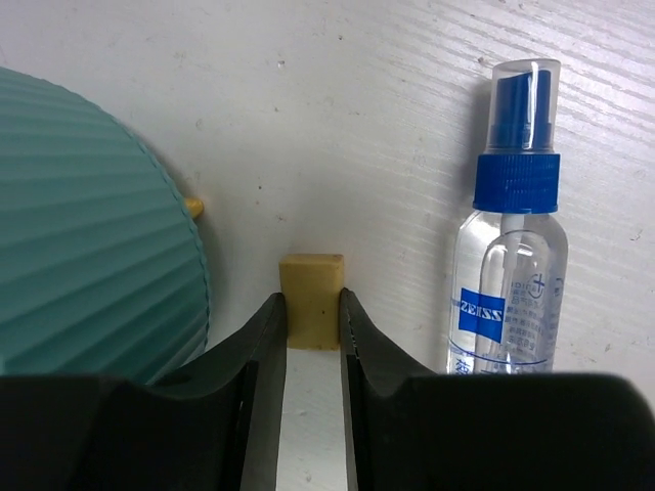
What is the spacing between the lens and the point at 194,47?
0.458ft

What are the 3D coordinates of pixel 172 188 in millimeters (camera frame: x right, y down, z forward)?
(-49, -19, 127)

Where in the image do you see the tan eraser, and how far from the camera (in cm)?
(312, 292), 14.3 cm

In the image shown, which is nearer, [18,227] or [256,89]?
[18,227]

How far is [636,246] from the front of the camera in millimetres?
131

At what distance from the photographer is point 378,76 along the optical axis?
132mm

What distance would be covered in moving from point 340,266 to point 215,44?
88 millimetres

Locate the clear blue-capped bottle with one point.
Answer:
[512,266]

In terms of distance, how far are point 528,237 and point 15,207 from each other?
0.12 meters

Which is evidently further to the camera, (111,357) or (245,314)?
(245,314)

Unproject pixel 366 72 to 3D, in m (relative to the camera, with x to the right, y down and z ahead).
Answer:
(0.012, -0.058, 0.133)

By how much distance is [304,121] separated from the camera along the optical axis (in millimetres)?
140

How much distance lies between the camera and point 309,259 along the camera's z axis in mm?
143

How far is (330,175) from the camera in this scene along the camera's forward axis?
0.467 ft

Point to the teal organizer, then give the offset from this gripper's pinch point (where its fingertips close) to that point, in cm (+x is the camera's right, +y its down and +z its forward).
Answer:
(92, 235), offset (-4.6, -2.2, -6.2)

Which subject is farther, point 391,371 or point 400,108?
point 400,108

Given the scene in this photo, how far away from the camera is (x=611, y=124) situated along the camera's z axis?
0.12 metres

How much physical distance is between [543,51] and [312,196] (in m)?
0.09

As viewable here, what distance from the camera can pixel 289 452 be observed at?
6.82 inches

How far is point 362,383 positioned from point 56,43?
0.16 metres
